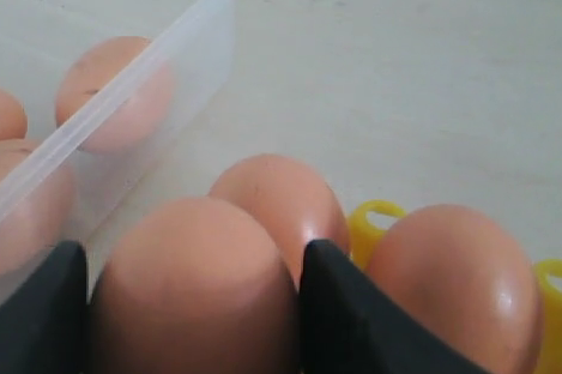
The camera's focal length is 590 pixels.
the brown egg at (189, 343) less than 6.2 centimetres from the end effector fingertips Yes
